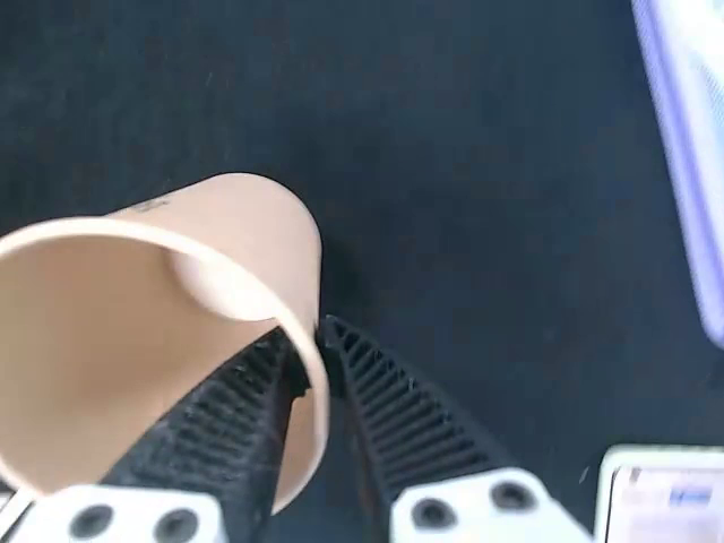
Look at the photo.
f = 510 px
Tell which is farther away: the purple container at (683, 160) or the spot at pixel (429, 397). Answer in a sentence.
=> The purple container at (683, 160) is deeper.
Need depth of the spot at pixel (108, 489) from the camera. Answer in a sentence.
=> That's 7.8 cm.
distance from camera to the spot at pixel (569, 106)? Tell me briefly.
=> Looks like 22.9 cm.
